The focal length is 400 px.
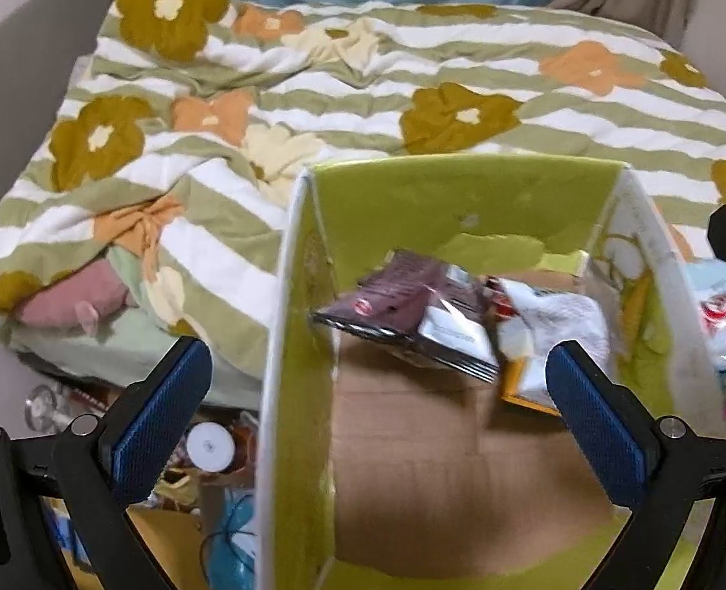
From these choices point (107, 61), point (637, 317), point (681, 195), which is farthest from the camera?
point (107, 61)

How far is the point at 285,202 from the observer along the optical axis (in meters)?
0.618

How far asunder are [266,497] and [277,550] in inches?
1.17

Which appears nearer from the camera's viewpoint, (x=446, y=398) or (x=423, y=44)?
(x=446, y=398)

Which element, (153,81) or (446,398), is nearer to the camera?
(446,398)

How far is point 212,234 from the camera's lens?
566 mm

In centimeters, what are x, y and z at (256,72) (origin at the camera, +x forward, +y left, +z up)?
(77.7, 24.8, 49.3)

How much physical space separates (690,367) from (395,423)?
8.28 inches

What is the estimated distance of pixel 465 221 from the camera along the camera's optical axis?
29.6 cm

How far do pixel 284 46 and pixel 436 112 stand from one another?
1.308 feet

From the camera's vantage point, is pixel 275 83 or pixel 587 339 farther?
pixel 275 83

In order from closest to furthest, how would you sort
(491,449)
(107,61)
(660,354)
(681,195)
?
(660,354) < (491,449) < (681,195) < (107,61)

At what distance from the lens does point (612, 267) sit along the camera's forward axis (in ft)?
0.892

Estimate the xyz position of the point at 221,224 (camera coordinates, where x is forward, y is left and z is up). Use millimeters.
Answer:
(570, 214, 102)

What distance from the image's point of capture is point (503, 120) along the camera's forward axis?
0.666 m

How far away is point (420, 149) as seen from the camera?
65.7 cm

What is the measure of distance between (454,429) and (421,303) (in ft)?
0.379

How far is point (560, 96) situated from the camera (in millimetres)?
675

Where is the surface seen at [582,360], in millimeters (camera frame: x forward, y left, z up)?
(93, -57, -19)

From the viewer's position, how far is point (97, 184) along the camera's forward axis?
1.872 ft

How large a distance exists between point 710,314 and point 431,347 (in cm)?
25.2

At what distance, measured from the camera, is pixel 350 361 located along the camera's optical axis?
311mm

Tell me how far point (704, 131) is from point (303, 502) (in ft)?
3.424
